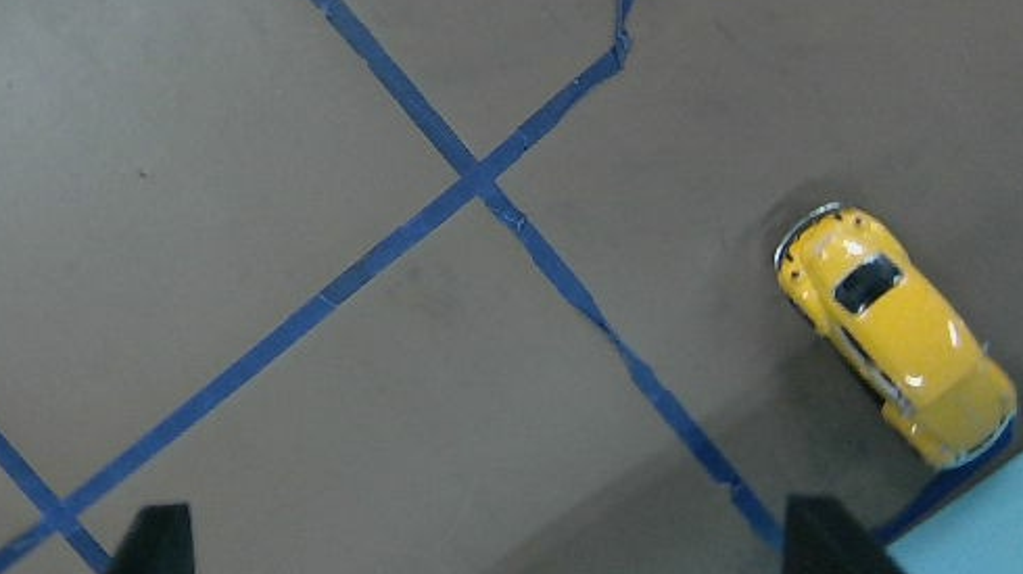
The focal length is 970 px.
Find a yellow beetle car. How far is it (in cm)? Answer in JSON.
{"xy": [846, 272], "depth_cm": 38.8}
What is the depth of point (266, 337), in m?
0.425
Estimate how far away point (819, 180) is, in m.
0.415
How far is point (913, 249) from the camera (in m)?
0.418
